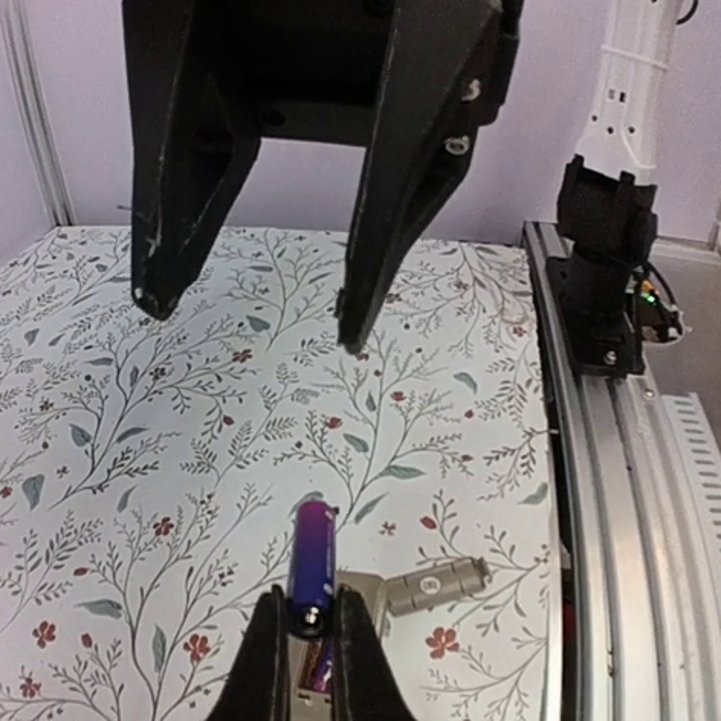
From the wrist cam's point of view, where is the dark blue battery relative to the gripper's aim, horizontally and vertically?
0.1 centimeters to the right, then 0.4 centimeters up
Range to the floral cloth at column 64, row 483?
34.6 centimeters
Where does the floral cloth sit, left or right, with respect to the gripper?
left
Depth to the dark blue battery, please.
10.3 centimeters
